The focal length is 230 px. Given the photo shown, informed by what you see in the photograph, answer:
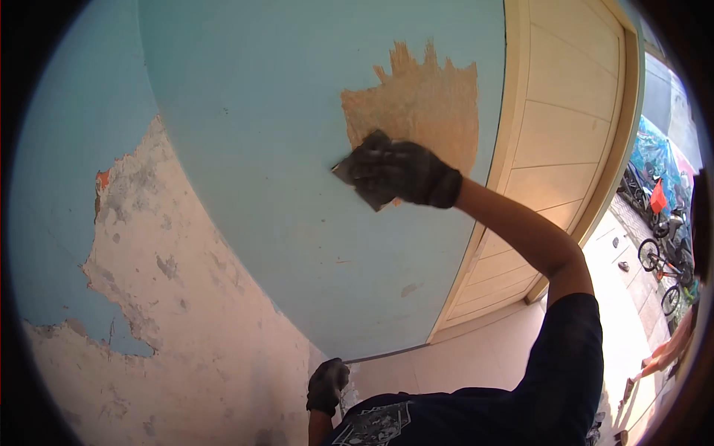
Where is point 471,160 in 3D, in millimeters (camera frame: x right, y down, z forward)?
(228, -133, 413)

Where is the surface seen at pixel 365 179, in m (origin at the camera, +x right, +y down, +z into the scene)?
(0.013, -0.082, 0.404)

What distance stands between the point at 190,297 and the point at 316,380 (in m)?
0.359

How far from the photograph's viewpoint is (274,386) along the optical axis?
486mm

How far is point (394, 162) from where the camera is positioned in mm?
372

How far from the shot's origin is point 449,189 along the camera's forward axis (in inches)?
13.75

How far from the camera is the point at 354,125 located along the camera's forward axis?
0.343m

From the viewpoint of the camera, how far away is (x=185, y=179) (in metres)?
0.330

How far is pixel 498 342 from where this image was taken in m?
1.707

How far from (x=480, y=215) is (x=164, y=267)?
515mm

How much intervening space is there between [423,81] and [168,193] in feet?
1.490

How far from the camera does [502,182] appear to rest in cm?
57.1

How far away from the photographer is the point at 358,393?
1.228 m

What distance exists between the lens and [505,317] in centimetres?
153.8

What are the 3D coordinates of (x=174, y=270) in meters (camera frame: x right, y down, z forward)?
(-0.293, 0.071, 0.269)

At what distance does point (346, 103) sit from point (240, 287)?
45.6 centimetres

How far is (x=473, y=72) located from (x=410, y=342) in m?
1.314

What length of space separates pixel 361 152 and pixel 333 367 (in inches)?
19.65
